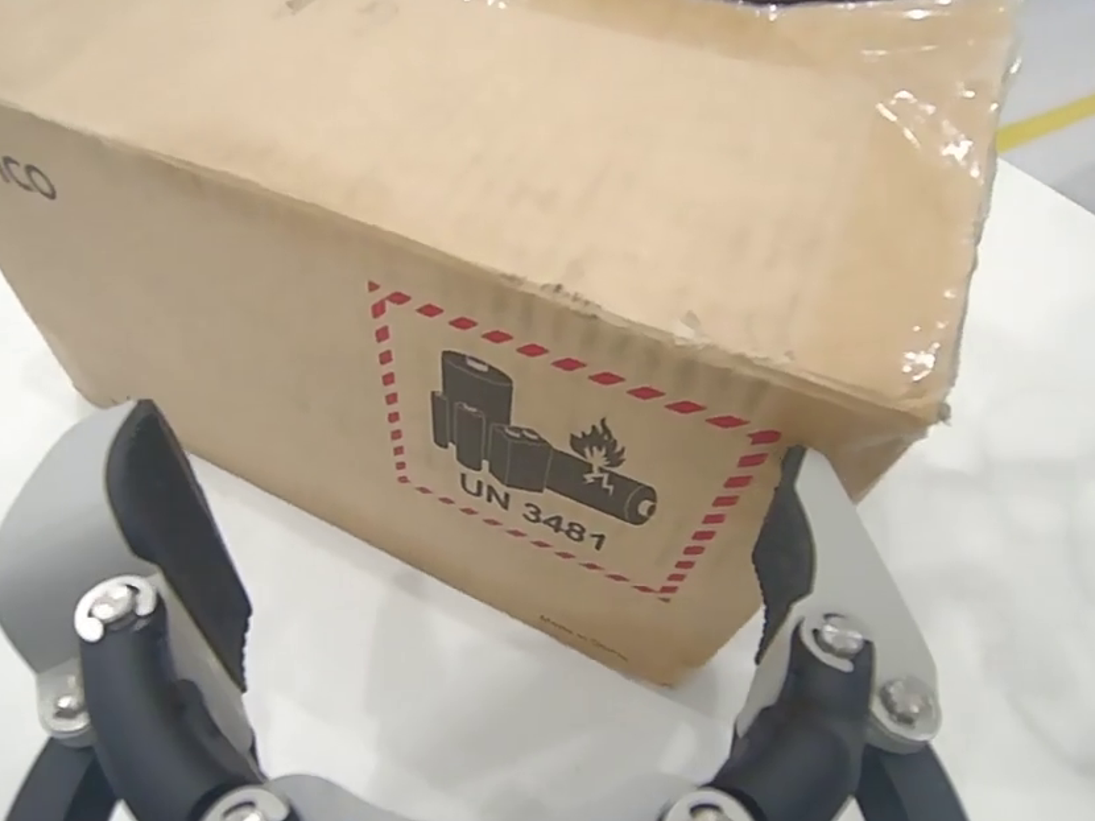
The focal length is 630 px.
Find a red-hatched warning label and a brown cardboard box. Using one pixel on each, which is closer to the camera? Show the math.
Red-hatched warning label: at (544, 462), depth ≈ 16.9 cm
Brown cardboard box: at (467, 156), depth ≈ 14.0 cm
Compare the depths: 14.0 < 16.9
Closer: brown cardboard box
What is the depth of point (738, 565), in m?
0.165
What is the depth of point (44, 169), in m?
0.169
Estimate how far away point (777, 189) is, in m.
0.136
